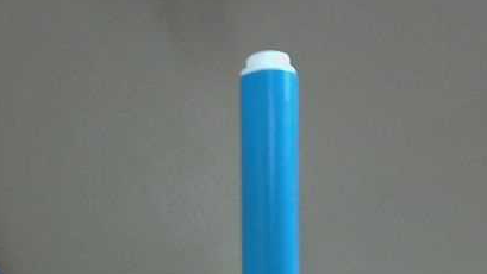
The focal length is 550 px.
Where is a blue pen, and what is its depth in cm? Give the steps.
Location: (268, 75)
Opposite edges: (243, 270), (298, 270)
Apparent size = 298 - 243 = 55 px
Actual size ≈ 1.3 cm
Depth = focal length * actual size / apparent size = 550 * 1.3 / 55 = 13.0 cm
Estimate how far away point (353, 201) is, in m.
0.35
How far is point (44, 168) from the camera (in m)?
0.32
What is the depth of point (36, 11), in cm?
27.8
